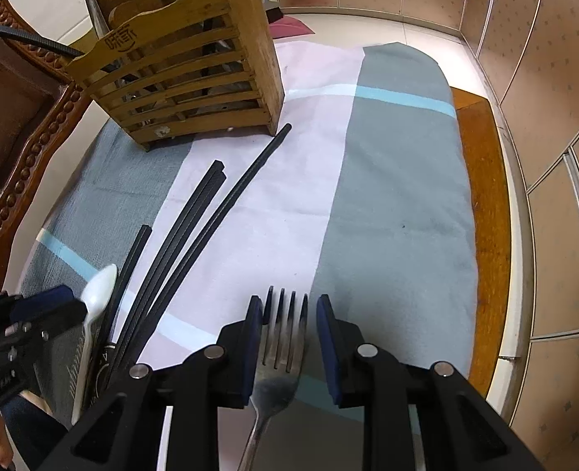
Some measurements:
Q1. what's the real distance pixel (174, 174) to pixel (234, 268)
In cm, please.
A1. 10.5 cm

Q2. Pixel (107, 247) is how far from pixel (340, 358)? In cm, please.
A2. 20.5 cm

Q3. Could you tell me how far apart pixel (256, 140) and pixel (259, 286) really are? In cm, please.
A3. 11.1 cm

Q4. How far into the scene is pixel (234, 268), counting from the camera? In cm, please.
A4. 14.8 cm

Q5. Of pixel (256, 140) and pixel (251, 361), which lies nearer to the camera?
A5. Pixel (251, 361)

